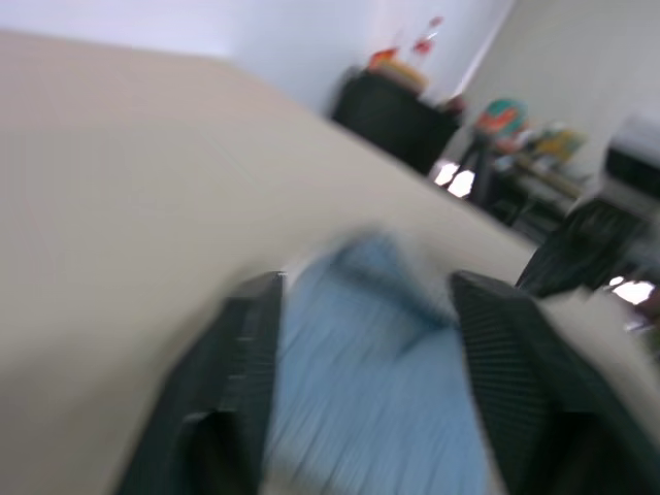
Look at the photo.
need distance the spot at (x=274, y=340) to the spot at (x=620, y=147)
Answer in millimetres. Approx. 244 mm
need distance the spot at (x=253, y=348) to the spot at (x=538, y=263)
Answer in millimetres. Approx. 233 mm
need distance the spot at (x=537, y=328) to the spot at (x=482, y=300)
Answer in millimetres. Approx. 15 mm
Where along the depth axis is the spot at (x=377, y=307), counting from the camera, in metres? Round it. Approx. 0.27 m
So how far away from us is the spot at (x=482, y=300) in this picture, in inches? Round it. Approx. 3 in
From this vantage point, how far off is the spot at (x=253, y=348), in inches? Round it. Approx. 3 in
